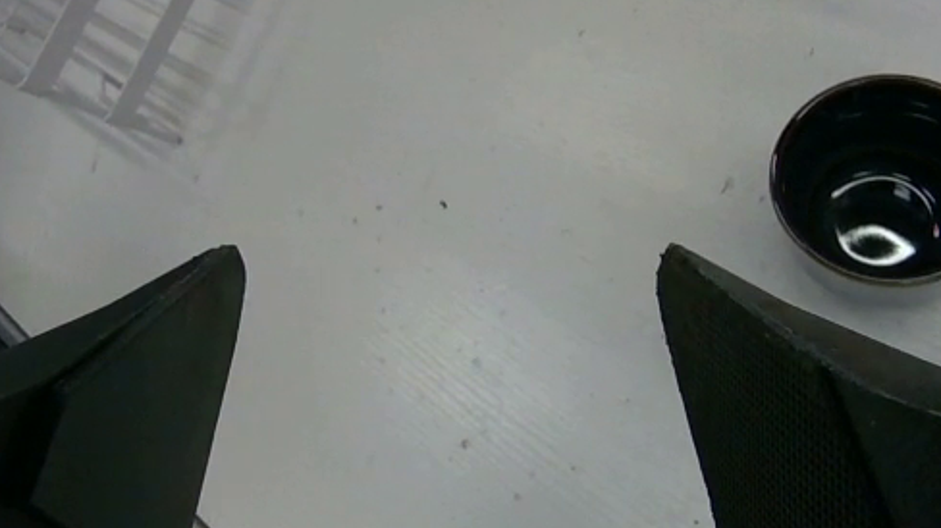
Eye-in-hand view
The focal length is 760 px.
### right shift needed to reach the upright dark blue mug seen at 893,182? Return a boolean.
true

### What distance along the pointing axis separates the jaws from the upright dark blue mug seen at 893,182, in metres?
0.086 metres

